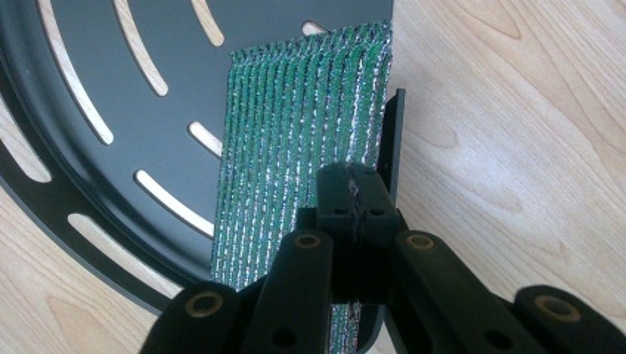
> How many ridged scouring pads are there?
Just one
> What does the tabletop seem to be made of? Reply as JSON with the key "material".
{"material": "wood"}
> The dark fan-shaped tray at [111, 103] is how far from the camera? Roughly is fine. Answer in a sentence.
Looking through the camera, the dark fan-shaped tray at [111, 103] is about 17 centimeters away.
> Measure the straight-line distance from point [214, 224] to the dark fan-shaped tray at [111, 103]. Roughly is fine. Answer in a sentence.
A straight line from point [214, 224] to the dark fan-shaped tray at [111, 103] would be 9 centimeters long.
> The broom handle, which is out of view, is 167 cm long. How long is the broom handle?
167 cm
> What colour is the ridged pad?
The ridged pad is green with silvery flecks.
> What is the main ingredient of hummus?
Chickpeas
